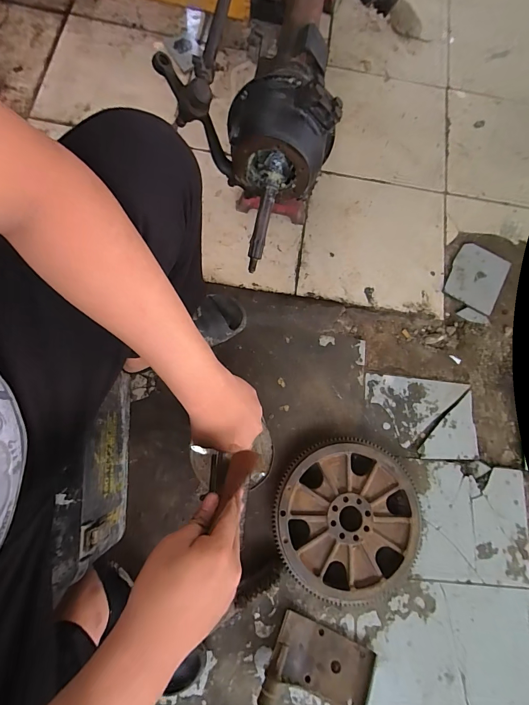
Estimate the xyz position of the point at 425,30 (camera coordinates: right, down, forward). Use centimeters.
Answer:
(46.4, -92.9, 98.1)

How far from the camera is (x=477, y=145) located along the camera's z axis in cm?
94.2

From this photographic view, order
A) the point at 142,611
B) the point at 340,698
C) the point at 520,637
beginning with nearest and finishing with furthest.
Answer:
the point at 142,611 < the point at 340,698 < the point at 520,637

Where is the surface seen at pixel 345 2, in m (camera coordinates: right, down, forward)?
(0.229, -0.995, 0.964)

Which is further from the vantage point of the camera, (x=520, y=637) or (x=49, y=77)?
(x=49, y=77)

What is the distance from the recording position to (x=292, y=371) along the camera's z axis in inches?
31.77

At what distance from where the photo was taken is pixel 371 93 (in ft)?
3.192

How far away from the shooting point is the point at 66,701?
0.242 meters

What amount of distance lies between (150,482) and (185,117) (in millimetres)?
699

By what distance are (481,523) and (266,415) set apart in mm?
522

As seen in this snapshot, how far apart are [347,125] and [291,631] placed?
1.224 m

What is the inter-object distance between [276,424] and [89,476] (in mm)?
386

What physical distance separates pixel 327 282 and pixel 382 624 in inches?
29.82

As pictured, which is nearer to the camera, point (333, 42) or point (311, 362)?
point (311, 362)

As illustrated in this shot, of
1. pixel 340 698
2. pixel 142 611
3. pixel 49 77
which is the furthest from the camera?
pixel 49 77

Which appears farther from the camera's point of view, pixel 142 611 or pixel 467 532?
pixel 467 532

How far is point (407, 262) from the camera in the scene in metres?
0.880

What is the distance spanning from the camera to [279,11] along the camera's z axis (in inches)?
33.66

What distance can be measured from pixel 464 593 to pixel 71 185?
95.4 cm

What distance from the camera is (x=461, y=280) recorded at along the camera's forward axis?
2.839 ft

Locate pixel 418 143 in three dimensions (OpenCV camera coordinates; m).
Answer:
(0.426, -0.579, 0.941)

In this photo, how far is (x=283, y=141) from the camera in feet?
1.765

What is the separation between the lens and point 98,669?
247 mm
